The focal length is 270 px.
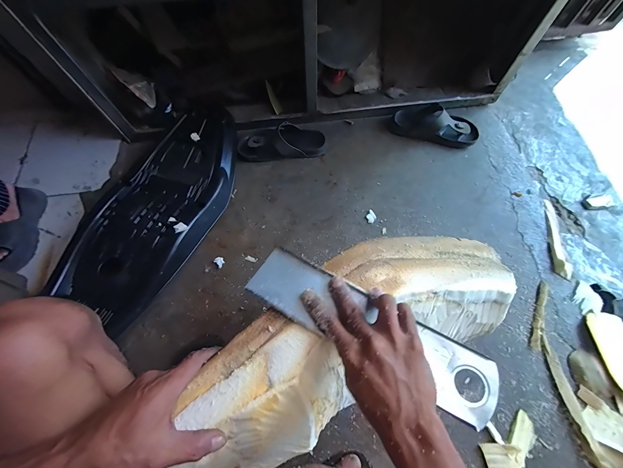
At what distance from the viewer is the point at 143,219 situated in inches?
25.77

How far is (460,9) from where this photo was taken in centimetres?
68.8

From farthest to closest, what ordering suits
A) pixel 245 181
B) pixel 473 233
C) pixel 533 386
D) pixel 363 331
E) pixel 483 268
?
pixel 245 181 > pixel 473 233 > pixel 533 386 > pixel 483 268 > pixel 363 331

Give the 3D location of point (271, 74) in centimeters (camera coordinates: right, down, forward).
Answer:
(-12.3, -48.5, 82.1)

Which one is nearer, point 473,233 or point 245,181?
point 473,233

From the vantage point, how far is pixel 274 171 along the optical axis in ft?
2.699

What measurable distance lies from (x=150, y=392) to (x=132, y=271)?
0.432m

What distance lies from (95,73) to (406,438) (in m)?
0.998

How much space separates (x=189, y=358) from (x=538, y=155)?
1246 mm

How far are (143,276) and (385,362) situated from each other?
575 mm

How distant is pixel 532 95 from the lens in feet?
3.520

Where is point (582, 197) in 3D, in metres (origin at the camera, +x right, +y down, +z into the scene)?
(0.906, -0.120, 0.899)

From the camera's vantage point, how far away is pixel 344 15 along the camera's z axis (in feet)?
2.306

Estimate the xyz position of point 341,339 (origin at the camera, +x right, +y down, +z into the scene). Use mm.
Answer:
(33, 115, 292)

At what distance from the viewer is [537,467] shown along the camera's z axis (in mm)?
530

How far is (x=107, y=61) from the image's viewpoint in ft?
2.301

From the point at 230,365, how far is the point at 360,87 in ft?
2.861

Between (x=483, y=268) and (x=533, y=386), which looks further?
(x=533, y=386)

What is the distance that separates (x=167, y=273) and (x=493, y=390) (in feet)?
2.058

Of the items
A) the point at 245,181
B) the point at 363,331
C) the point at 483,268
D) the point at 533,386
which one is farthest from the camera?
the point at 245,181

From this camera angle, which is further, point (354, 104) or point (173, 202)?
point (354, 104)

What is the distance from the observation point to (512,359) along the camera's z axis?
1.983 ft

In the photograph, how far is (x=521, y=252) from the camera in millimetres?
697
